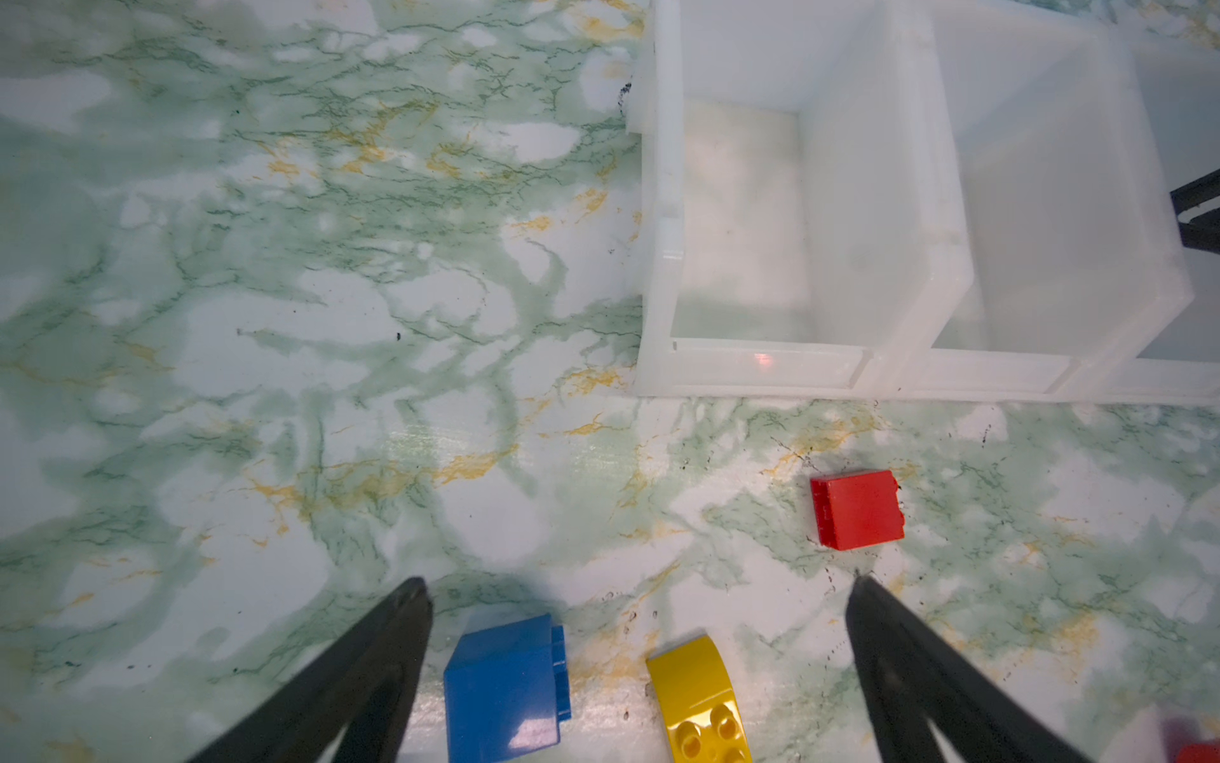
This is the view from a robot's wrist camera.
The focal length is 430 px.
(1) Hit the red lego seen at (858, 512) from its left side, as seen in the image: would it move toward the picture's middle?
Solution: no
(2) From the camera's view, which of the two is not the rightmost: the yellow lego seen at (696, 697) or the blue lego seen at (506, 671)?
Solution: the blue lego
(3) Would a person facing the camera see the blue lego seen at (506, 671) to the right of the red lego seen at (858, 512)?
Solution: yes
